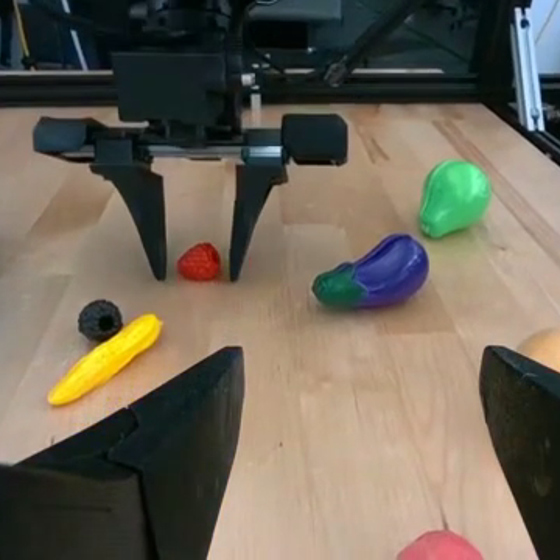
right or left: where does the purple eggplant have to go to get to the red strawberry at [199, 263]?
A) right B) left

B) left

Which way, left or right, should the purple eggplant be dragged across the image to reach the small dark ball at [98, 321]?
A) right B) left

B) left

